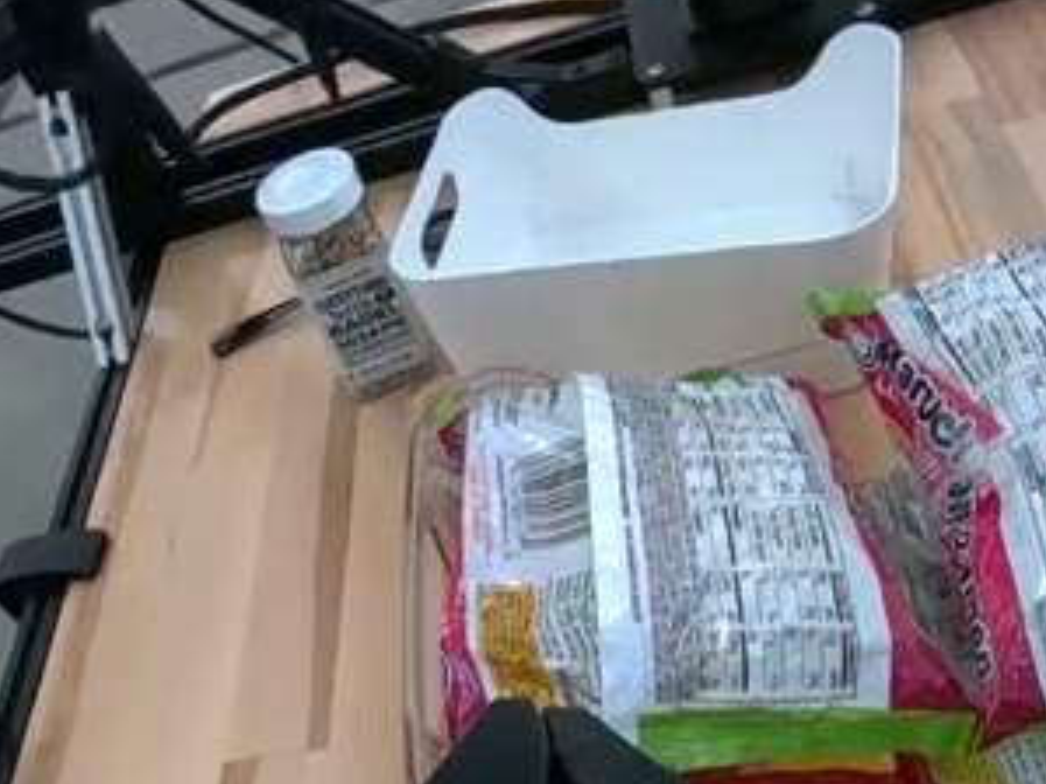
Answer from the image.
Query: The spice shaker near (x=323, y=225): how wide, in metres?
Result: 0.037
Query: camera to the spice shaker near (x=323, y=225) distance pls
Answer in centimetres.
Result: 46.8
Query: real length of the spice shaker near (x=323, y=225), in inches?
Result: 4.2
